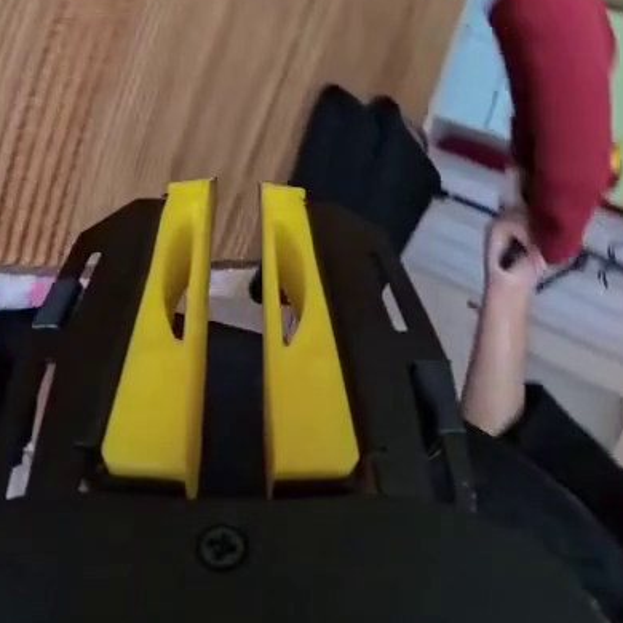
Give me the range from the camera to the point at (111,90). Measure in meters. 0.295 m
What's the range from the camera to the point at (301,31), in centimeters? 47.2 cm
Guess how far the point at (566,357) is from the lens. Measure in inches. 88.2 in
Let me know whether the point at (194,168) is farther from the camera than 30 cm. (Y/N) Y
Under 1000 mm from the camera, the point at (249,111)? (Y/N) Y
